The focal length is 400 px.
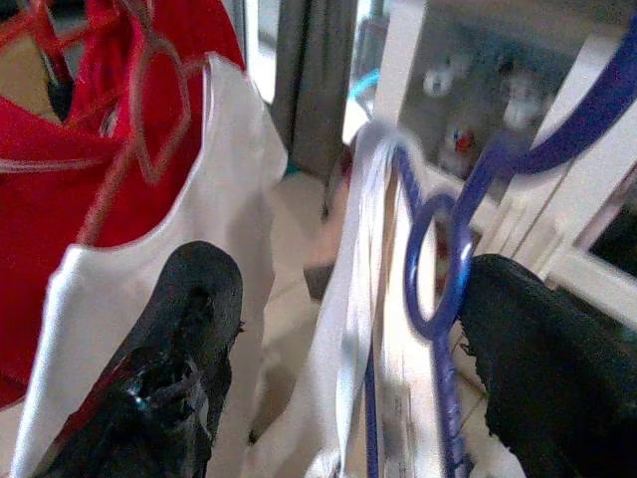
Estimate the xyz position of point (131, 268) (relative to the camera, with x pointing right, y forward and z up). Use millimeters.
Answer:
(-95, 207, -17)

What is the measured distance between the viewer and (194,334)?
0.07 metres

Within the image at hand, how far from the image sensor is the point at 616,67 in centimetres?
6.4

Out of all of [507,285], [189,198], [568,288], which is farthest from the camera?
[568,288]

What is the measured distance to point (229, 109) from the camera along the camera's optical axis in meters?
0.31

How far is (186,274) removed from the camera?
0.08m

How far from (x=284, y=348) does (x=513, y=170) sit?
3.005 ft

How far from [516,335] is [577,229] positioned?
651mm

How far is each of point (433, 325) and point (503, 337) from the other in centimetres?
2.7

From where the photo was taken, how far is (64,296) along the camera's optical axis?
167 millimetres

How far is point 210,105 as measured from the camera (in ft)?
0.93

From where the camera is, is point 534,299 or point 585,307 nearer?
point 534,299

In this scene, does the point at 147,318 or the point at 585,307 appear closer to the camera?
the point at 147,318

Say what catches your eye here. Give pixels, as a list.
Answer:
- blue hanger [438, 270]

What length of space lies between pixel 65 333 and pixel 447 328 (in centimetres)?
15.5

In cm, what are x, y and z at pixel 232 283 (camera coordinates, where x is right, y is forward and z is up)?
(-2.0, 9.6, -1.1)

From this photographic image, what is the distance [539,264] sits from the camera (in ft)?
2.24

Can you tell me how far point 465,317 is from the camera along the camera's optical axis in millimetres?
94
